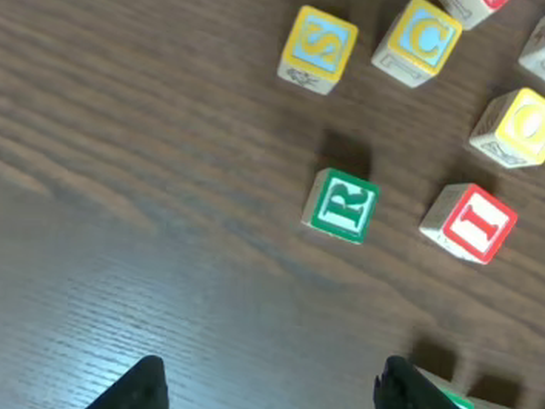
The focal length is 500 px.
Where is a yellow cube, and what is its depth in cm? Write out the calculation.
Pixel: (519, 126)
Endpoints: (498, 162), (539, 96)
Size in the image = sqrt((539 - 498)^2 + (162 - 96)^2) = 78 px
Actual size: about 3.9 cm
Distance = focal length * actual size / size in the image = 500 * 3.9 / 78 = 25.0 cm
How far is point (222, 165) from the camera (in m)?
0.27
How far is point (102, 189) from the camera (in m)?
0.26
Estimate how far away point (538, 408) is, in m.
0.28
